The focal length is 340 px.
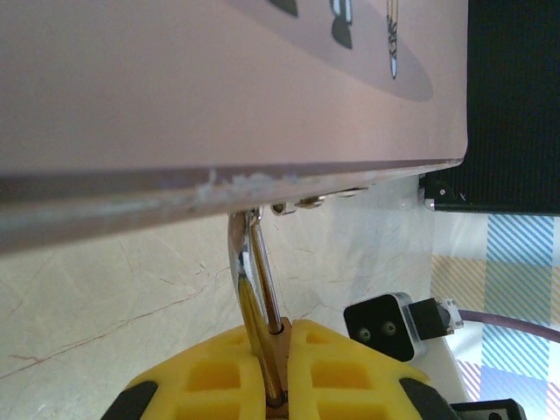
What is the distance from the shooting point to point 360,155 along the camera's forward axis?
80 millimetres

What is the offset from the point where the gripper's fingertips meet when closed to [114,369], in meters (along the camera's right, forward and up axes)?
(-0.053, 0.018, -0.017)

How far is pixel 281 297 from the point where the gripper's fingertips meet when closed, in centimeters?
10.0

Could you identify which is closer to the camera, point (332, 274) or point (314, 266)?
point (314, 266)

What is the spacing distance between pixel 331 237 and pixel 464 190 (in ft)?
0.886

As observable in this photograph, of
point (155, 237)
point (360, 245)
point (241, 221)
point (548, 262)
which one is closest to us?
point (241, 221)

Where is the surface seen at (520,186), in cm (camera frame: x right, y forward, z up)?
(28.0, 38.9, 2.8)

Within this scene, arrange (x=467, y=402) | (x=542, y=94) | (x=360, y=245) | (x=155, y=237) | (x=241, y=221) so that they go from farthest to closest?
1. (x=542, y=94)
2. (x=360, y=245)
3. (x=467, y=402)
4. (x=155, y=237)
5. (x=241, y=221)

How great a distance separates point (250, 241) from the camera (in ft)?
0.224

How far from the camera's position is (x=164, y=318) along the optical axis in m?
0.127

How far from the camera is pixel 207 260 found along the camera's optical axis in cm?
14.4

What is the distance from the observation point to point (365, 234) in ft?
0.981

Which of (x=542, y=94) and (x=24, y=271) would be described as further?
(x=542, y=94)

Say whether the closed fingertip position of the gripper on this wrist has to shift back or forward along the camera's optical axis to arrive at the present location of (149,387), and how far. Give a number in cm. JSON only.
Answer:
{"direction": "back", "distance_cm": 3.2}

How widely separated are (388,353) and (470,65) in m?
0.384

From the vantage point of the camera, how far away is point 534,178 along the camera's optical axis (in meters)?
0.381

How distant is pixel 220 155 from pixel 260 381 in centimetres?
4.1

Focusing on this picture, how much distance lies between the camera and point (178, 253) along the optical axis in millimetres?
131

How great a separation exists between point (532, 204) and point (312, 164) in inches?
16.71

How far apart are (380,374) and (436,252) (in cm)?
62.4

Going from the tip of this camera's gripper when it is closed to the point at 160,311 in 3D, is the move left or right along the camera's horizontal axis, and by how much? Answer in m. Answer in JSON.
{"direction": "left", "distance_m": 0.043}

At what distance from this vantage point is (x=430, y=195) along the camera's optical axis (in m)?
0.447

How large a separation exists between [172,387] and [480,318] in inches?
25.44

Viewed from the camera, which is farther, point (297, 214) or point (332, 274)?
point (332, 274)

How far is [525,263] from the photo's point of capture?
54.6 centimetres

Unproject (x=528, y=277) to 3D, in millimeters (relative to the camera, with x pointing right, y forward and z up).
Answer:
(405, 543, -107)

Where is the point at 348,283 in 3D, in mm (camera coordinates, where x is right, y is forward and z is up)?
(58, 273, -58)
